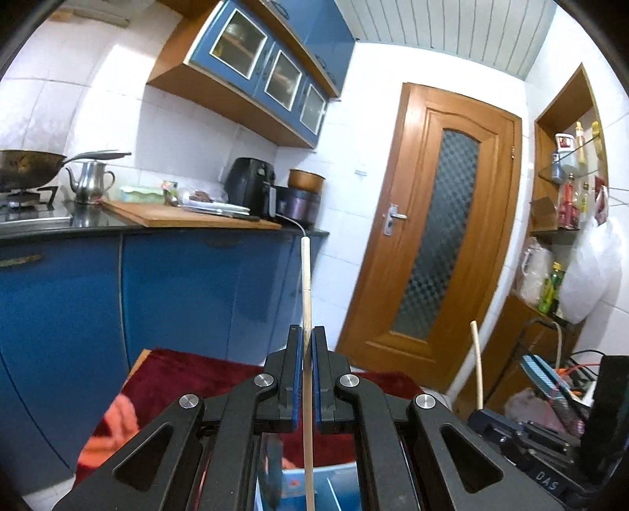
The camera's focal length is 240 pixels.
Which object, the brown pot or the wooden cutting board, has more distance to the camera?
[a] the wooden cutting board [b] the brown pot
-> b
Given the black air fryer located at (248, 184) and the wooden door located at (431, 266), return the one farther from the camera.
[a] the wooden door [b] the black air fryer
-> a
